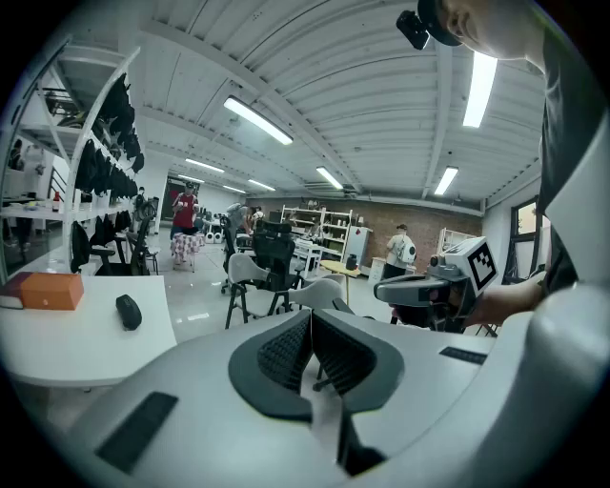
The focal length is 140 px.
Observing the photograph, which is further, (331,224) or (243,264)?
(331,224)

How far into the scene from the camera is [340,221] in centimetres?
438.2

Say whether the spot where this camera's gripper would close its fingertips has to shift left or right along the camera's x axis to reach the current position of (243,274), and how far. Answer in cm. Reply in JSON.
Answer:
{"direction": "left", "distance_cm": 63.2}

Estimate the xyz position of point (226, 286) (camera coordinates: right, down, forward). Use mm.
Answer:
(-1211, 684, 1955)

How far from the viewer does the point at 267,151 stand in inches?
122.53

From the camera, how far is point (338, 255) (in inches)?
172.93

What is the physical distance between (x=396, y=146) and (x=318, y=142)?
1.379 m

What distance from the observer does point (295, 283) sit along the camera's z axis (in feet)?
5.419

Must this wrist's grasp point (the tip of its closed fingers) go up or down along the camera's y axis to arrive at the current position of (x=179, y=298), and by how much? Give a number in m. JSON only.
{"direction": "down", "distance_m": 0.680}

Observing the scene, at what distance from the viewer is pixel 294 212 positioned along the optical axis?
503.2cm

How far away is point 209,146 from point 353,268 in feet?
14.087

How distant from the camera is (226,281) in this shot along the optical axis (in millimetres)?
2224

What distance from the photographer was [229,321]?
3.630ft

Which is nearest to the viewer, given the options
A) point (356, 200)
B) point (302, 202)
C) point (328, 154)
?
point (328, 154)

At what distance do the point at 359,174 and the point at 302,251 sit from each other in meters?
2.545

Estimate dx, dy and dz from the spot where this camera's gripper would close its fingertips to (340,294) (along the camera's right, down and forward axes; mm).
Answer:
(242, 346, 905)

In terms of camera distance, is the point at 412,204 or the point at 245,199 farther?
the point at 245,199

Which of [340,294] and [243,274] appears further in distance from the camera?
[243,274]

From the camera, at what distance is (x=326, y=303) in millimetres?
1043

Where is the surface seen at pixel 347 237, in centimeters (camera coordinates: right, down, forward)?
(120.0, -9.8, 417.9)

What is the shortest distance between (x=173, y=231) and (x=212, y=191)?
124.74 inches

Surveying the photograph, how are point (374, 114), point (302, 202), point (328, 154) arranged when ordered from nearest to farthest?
point (374, 114)
point (328, 154)
point (302, 202)

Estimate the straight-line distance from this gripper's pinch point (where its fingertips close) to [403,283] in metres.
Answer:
0.138

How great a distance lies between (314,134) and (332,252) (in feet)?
10.369

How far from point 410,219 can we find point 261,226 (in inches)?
155.12

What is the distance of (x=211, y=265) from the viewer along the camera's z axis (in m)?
2.732

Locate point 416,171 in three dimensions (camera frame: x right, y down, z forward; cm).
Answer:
(237.2, -152.6, 251.6)
